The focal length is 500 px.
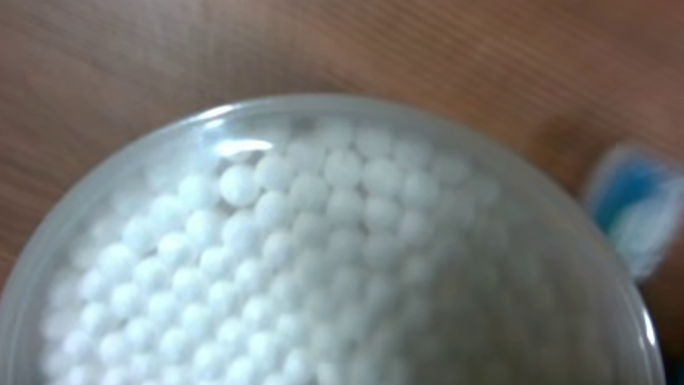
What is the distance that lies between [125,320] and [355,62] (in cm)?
11.0

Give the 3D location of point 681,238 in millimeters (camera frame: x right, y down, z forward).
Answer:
(109, 15, 166)

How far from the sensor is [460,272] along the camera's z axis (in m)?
0.064

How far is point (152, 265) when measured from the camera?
63 millimetres

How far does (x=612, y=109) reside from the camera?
0.157 meters

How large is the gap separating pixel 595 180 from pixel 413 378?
122mm

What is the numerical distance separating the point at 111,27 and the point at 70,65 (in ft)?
0.061

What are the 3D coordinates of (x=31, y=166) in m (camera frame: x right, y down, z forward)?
(-0.103, -0.009, 0.160)

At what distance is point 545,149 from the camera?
0.160 meters

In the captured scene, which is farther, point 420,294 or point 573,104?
point 573,104

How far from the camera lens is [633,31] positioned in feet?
0.502

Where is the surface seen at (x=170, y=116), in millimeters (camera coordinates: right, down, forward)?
(-55, -24, 157)

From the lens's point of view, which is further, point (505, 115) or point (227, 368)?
point (505, 115)

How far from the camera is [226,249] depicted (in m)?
0.063

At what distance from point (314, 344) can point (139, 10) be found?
129 mm

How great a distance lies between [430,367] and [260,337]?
0.88 inches

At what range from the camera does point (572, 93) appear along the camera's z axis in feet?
0.513

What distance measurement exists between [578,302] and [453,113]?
0.323 feet

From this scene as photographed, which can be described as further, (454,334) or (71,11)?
(71,11)

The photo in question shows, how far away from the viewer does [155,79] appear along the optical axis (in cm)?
15.5

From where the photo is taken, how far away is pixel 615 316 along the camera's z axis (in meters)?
0.068
